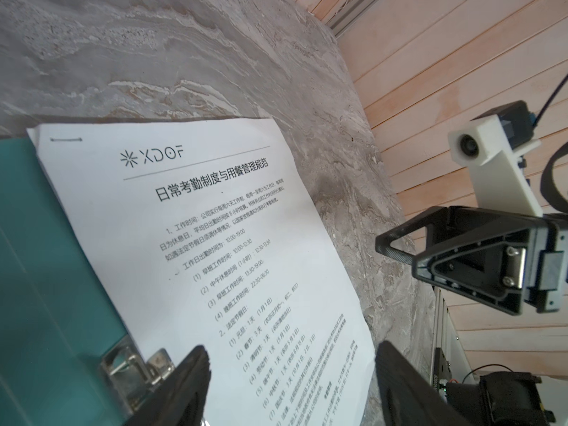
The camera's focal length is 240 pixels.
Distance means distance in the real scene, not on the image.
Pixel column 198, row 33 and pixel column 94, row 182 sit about 18.1 cm from each other.
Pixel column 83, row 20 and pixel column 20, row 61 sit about 5.3 cm from each other.
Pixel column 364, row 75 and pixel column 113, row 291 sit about 70.7 cm from each other.
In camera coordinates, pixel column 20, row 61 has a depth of 13.2 cm.
